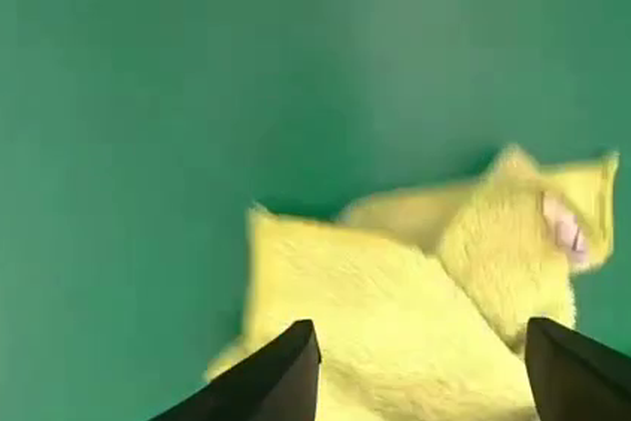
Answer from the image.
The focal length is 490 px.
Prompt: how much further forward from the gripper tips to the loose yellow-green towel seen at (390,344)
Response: 59 millimeters.

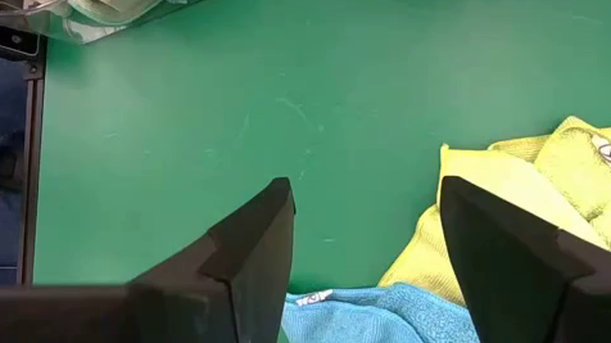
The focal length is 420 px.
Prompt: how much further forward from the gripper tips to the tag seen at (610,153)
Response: 165 millimeters.

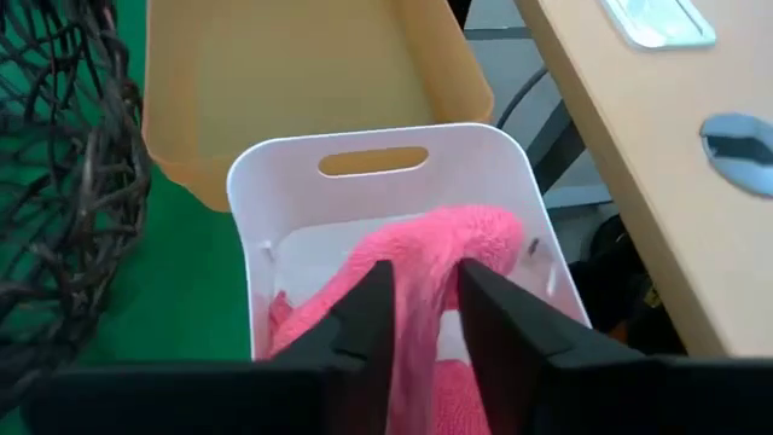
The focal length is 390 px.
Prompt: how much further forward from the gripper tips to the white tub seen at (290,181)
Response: 100 millimeters.

